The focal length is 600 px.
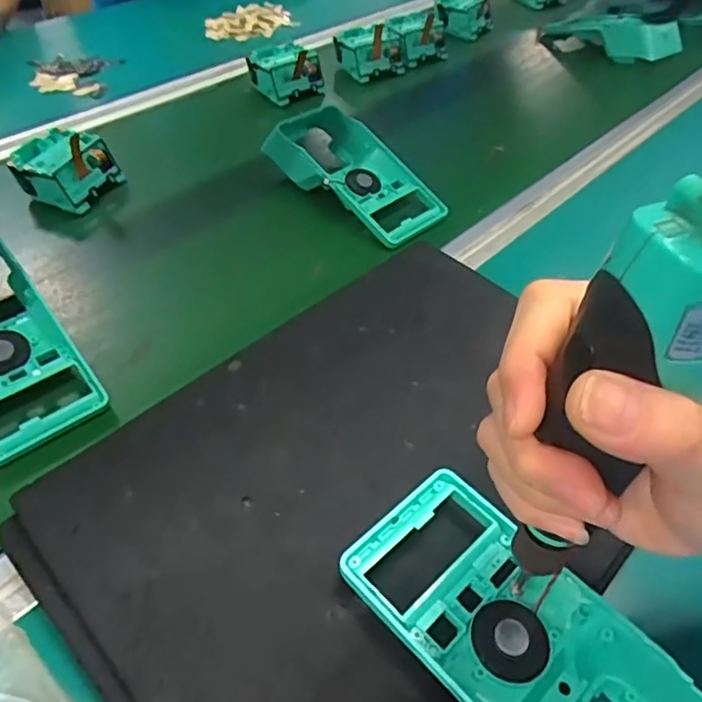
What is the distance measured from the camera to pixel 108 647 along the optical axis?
0.912 feet

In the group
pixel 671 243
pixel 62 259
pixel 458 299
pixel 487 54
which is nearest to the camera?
pixel 671 243

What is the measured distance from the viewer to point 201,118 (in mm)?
693

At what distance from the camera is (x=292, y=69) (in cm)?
71.9

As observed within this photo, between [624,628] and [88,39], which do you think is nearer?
[624,628]

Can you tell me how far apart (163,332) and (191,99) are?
1.247 ft

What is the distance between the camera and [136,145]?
2.075 ft

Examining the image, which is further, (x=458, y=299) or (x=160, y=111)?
(x=160, y=111)

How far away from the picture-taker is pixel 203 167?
62.7 centimetres

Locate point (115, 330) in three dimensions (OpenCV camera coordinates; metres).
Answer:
(-0.183, -0.016, 0.470)

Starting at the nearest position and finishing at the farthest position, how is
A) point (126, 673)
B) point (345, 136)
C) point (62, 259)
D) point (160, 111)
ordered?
point (126, 673) < point (62, 259) < point (345, 136) < point (160, 111)

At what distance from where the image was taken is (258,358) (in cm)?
39.8

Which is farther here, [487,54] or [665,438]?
[487,54]

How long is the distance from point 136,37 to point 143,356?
0.826 m

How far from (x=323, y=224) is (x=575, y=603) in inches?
15.07

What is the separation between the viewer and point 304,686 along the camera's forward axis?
26.9 centimetres

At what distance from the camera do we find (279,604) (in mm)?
291

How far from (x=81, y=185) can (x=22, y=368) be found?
23.0 cm

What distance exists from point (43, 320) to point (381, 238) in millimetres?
277

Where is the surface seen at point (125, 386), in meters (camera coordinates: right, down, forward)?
(-0.166, 0.026, 0.445)

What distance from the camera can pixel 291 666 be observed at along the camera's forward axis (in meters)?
0.275

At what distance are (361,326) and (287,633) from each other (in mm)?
206

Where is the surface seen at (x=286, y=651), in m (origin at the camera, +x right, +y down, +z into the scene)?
(-0.030, 0.138, 0.279)
